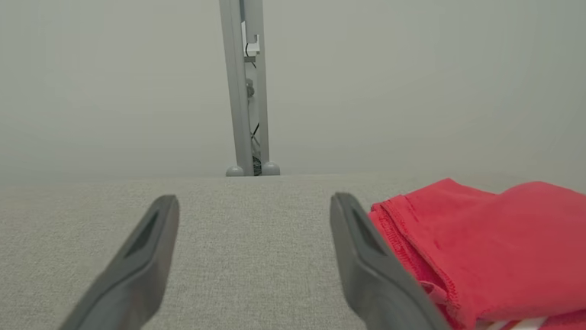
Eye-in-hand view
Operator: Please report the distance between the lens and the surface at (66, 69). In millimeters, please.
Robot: around 680 millimeters
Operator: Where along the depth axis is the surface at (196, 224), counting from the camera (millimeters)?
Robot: around 379 millimeters
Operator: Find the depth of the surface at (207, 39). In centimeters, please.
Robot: around 68.2 centimeters
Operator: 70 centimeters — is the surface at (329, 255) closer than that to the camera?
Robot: yes
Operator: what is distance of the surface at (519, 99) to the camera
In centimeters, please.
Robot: around 75.1 centimeters
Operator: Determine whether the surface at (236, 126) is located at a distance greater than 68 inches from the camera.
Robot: no
